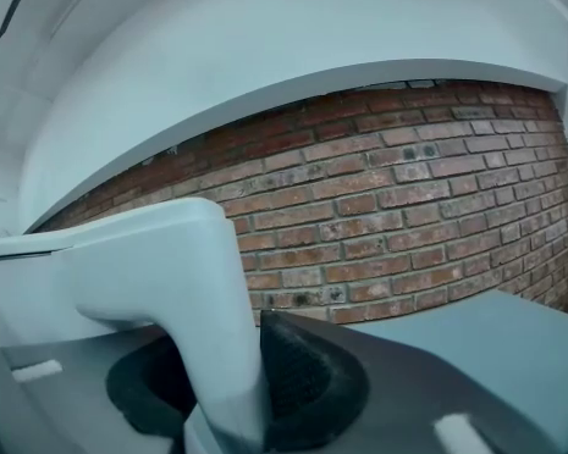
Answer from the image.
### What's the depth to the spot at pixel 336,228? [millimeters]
518 mm

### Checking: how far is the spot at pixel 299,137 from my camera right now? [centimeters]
54.5 cm

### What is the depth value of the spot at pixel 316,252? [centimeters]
52.3 cm

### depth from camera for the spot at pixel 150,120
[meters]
0.490 m

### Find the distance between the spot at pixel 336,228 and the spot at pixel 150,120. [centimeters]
72.3 cm

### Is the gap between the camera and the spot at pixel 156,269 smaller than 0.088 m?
yes

